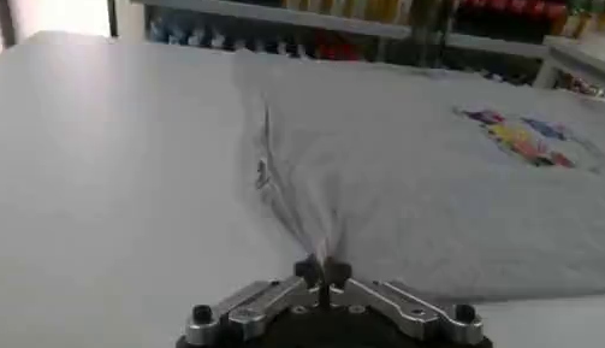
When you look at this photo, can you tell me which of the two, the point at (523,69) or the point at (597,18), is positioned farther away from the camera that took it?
The point at (523,69).
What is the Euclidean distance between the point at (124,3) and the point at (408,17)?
Best guess: 0.90 meters.
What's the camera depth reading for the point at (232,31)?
1.28 meters from the camera.
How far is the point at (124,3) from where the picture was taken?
Around 1.21 meters.
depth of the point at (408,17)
It's roughly 1.31 meters from the lens.
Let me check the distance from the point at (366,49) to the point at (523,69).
About 0.60 meters, straight-line.
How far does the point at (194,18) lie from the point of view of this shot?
I'd say 1.23 meters.
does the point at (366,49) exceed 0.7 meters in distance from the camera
yes
